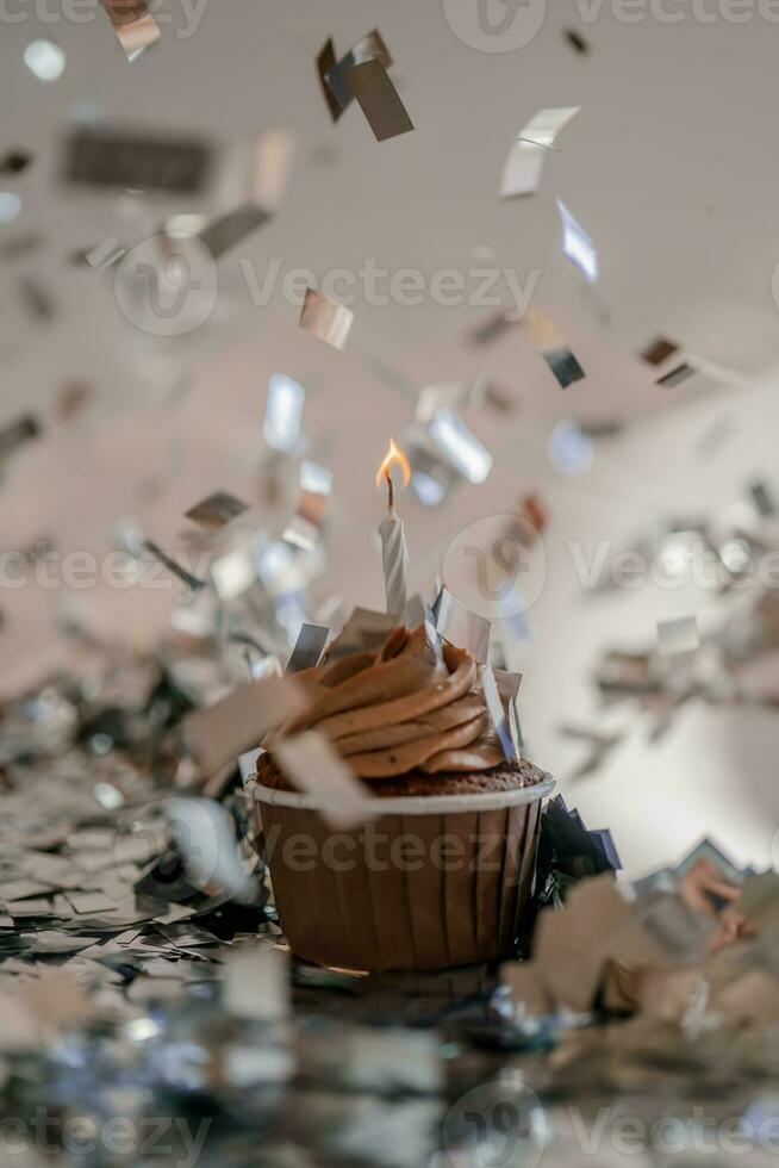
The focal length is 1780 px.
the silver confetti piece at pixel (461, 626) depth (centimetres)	41.0
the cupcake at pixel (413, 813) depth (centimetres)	37.3
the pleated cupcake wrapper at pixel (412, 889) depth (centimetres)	37.9
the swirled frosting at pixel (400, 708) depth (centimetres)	38.0
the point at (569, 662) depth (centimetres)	61.4
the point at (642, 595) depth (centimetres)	61.0
